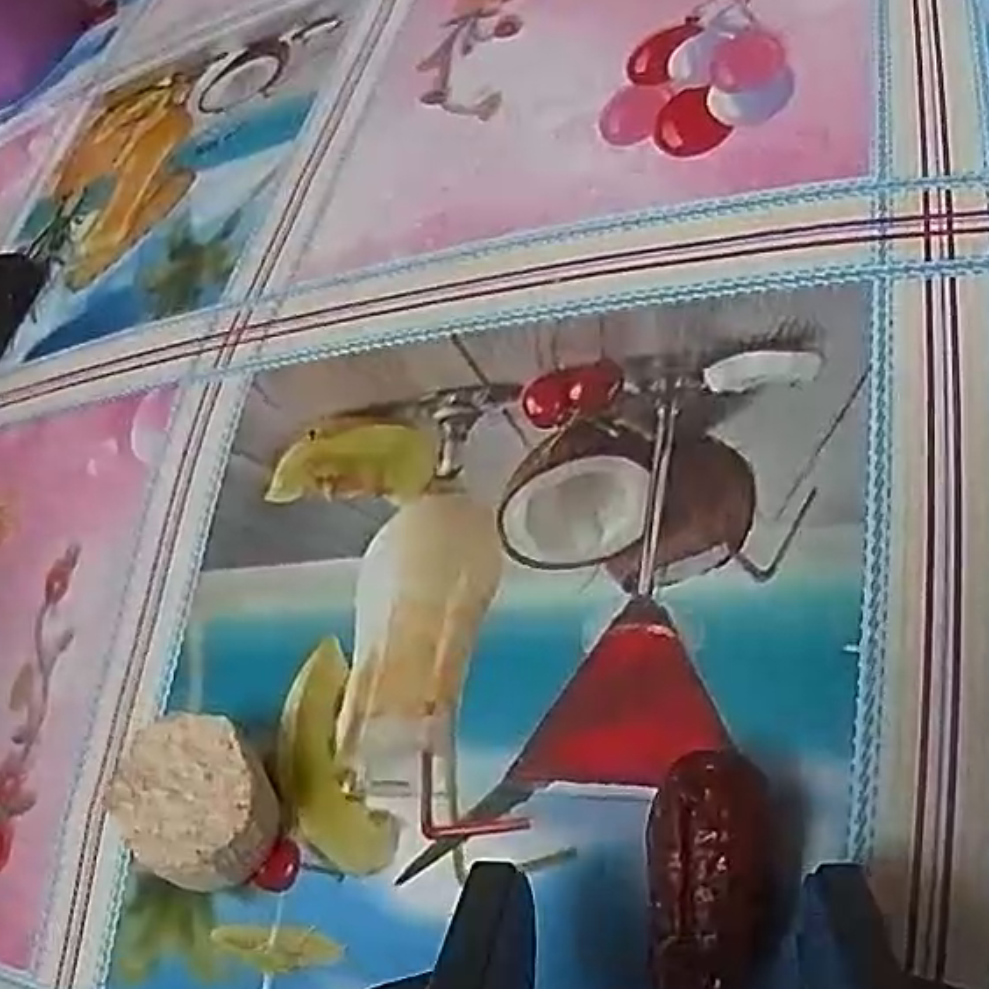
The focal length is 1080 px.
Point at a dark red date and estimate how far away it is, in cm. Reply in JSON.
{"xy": [707, 886], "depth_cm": 12.9}
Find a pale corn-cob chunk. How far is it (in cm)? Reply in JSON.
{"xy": [190, 802], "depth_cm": 15.3}
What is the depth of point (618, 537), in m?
0.162
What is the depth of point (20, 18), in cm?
33.6
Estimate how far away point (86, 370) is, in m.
0.237
